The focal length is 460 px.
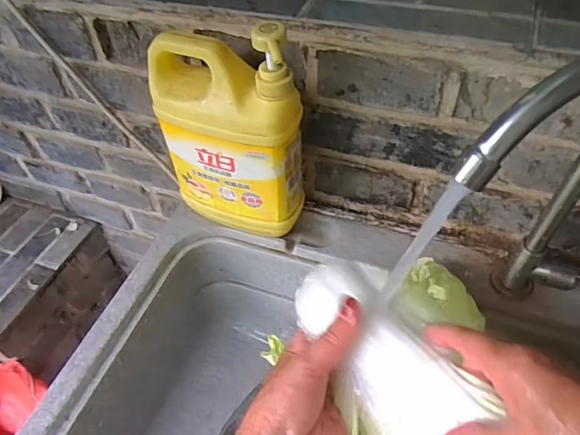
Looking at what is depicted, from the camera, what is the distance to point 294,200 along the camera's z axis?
501 mm

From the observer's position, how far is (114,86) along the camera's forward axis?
21.87 inches

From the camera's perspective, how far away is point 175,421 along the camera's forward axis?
0.574 m

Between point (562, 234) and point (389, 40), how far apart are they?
0.267m

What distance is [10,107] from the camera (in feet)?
2.204

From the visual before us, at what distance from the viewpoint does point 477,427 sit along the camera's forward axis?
10.48 inches

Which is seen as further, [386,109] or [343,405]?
[386,109]

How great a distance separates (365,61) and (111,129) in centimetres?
36.7

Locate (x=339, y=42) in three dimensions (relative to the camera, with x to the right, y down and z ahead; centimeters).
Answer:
(4.4, -15.8, 41.2)

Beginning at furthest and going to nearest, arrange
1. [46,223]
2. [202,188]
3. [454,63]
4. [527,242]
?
[46,223], [202,188], [527,242], [454,63]

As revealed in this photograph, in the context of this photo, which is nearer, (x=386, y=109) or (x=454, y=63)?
(x=454, y=63)

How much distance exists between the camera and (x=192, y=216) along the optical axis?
56.7 centimetres

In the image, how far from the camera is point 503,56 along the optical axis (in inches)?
14.55

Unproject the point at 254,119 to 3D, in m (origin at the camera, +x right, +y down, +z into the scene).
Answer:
(-0.032, -0.088, 0.409)

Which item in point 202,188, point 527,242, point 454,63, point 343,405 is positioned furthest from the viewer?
point 202,188

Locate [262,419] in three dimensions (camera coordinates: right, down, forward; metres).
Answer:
(-0.017, 0.129, 0.294)

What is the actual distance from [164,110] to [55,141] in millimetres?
334

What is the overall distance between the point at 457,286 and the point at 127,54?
1.427 ft

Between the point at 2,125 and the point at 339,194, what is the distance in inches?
21.47

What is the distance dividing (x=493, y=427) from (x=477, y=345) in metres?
0.045

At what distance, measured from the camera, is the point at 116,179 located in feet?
2.317

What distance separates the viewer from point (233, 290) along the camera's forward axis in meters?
0.639

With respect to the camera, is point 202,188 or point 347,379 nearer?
point 347,379
